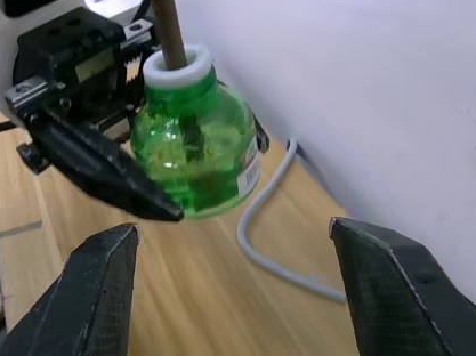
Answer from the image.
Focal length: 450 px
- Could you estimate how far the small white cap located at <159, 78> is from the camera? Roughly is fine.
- Around 6 inches.
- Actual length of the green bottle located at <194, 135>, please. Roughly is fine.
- close to 2 inches
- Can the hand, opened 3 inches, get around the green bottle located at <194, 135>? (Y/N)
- Y.
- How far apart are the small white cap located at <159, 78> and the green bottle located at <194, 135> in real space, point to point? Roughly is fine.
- About 1 inch, straight-line.
